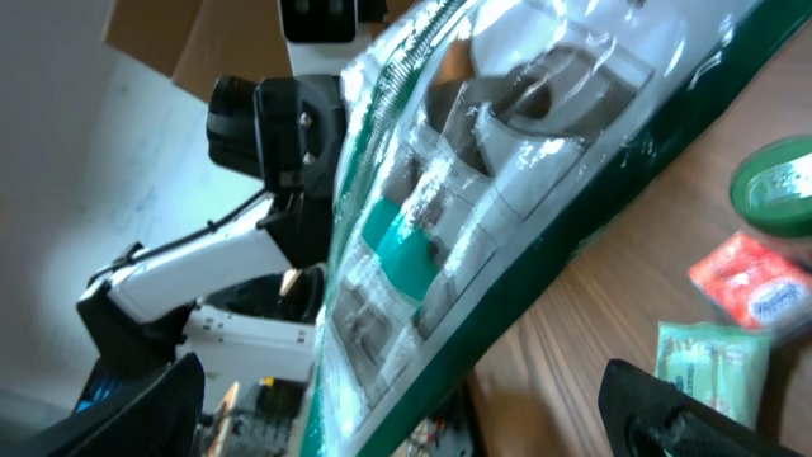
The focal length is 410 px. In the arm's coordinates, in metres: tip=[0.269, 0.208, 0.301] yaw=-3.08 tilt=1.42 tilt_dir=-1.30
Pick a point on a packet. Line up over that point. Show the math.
Packet: at (712, 356)
Where the gripper would land: below the image
Error right in the image ~ 0.000 m
Error up in the image ~ 0.125 m
Image right, in the arm's axes = (cos(yaw), sin(yaw)) = (cos(-3.08), sin(-3.08)) = (-0.998, -0.062)
Image up, in the arm's axes = (-sin(yaw), cos(yaw)) = (0.062, -0.998)
Move = error right * image right + error up * image up = 0.000 * (-0.998, -0.062) + 0.125 * (0.062, -0.998) = (0.008, -0.125) m
Goal = tip + move = (0.269, 0.208) + (0.008, -0.125) = (0.277, 0.083) m
Length of the move = sqrt(0.008**2 + (-0.125)**2) = 0.125 m
Already lined up (within 0.02 m)? 0.125 >= 0.02, so no
